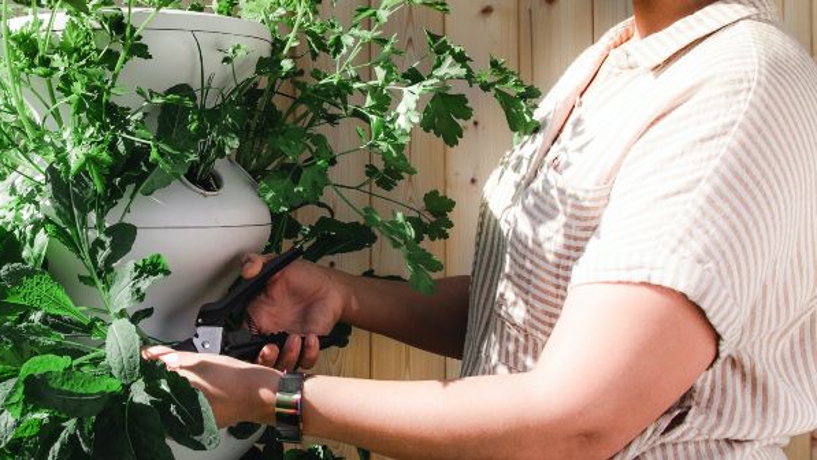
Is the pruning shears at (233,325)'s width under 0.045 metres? nope
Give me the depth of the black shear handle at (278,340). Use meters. 1.60
